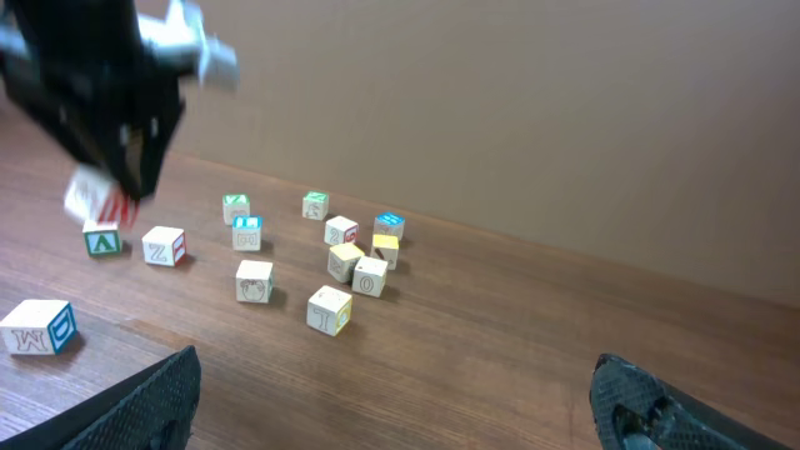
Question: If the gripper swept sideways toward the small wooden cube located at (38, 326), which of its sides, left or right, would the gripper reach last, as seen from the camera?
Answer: left

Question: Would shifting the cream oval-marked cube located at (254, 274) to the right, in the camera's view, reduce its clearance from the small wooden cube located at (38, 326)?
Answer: no

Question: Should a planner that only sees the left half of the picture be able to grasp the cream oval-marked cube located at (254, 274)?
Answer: yes

